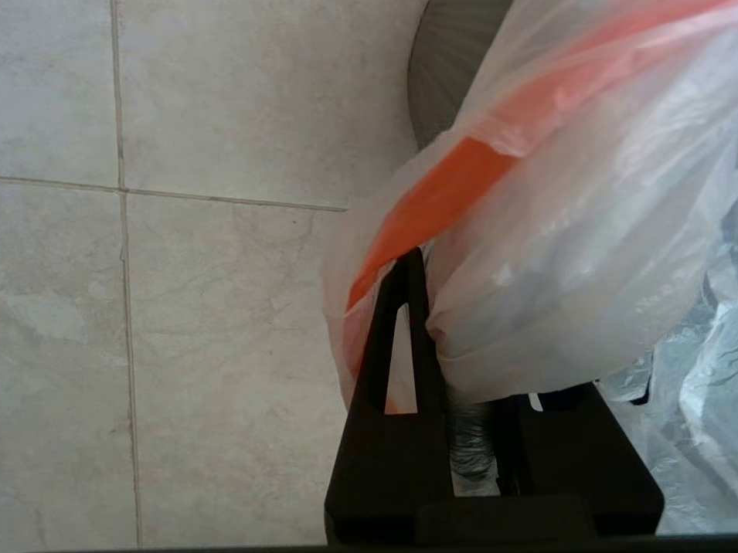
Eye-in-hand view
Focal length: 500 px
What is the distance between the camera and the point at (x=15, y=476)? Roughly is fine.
15in
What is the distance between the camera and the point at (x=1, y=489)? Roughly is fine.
15in
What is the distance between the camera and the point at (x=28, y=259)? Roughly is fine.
12in
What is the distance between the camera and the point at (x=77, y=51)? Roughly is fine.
11in
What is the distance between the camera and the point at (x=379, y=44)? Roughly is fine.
12in
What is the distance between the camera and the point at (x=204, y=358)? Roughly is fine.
14in
